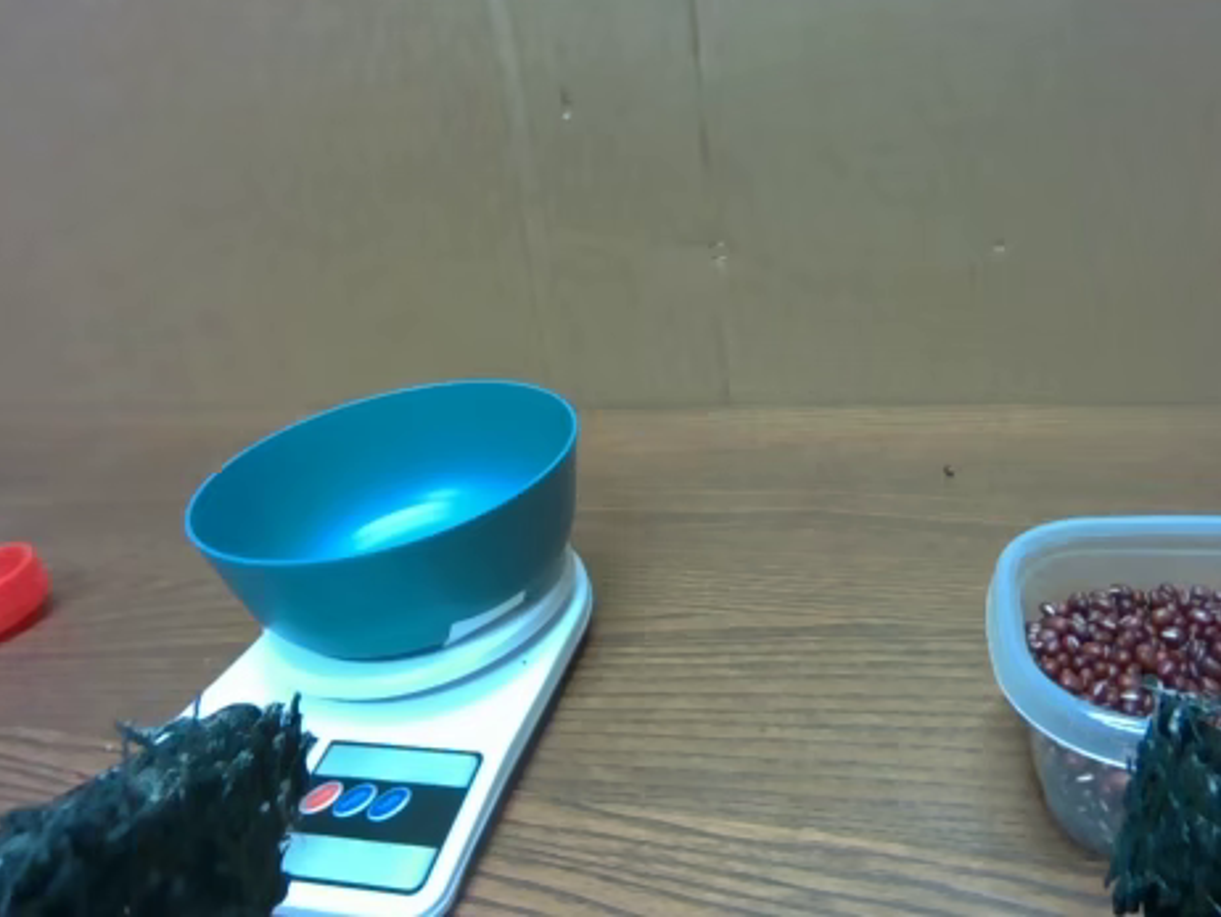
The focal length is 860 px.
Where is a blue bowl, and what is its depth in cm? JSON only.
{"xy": [403, 574], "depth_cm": 31.5}
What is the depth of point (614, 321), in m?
0.65
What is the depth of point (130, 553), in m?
0.54
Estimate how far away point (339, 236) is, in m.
0.68
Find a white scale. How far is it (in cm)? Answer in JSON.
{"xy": [421, 720], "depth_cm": 34.1}
